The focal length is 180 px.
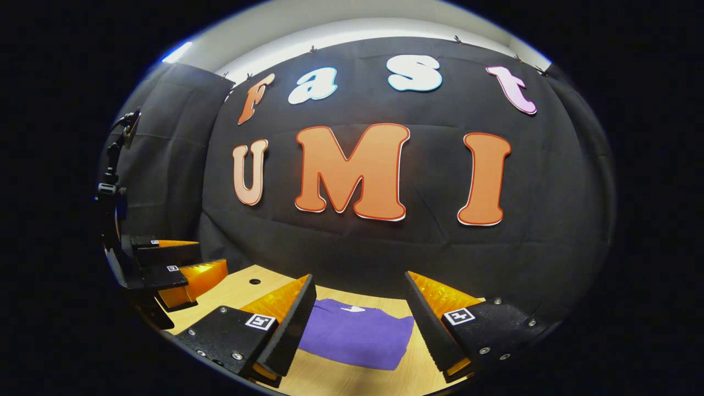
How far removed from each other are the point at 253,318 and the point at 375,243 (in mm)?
494

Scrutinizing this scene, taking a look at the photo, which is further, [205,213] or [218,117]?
[205,213]

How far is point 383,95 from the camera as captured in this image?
1.421 feet

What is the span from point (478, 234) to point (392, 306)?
422 mm

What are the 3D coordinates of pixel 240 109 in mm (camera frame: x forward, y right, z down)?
(655, -578, -551)

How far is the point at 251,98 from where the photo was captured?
2.058 ft

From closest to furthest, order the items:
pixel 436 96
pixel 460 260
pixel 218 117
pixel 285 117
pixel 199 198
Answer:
pixel 436 96
pixel 460 260
pixel 285 117
pixel 218 117
pixel 199 198

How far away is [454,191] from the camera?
42.5cm

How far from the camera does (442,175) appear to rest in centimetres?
42.6

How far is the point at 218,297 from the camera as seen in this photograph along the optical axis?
0.431 metres

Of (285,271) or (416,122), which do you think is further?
(285,271)

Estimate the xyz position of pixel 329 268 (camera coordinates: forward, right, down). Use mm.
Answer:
(634, -86, 282)

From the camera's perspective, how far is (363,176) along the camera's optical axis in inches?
19.16

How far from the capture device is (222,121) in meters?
0.708

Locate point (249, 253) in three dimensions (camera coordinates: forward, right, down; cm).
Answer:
(79.0, -54.0, 30.1)

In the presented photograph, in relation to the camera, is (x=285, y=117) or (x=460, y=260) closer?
(x=460, y=260)

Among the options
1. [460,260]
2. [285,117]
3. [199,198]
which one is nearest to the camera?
[460,260]

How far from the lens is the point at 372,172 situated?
47.8cm

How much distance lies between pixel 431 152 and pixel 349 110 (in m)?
0.280

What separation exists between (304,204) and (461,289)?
2.216 ft

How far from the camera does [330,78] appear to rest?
0.481 metres

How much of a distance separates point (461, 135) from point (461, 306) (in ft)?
1.567

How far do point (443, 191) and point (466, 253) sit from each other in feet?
0.805
